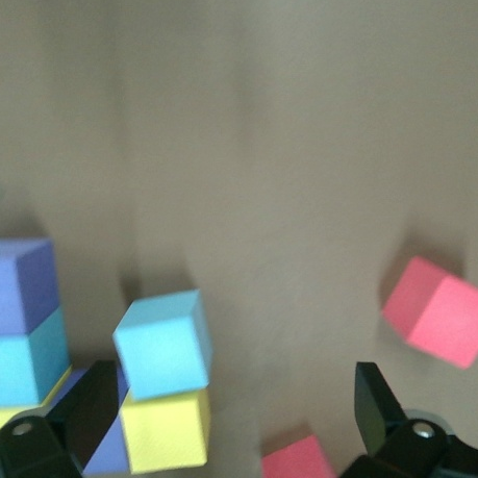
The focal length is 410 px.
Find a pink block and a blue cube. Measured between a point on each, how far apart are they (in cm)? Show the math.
Pink block: at (442, 316), depth ≈ 31.4 cm
Blue cube: at (0, 371), depth ≈ 29.8 cm
Gap in the image plane ≈ 33.8 cm
Depth gap = 31.4 - 29.8 = 1.6 cm
Total distance = sqrt(gap in the image plane^2 + depth gap^2) = sqrt(33.8^2 + 1.6^2) = 33.8 cm
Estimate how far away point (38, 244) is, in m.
0.324
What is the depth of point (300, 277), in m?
0.362
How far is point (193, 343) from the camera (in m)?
0.305
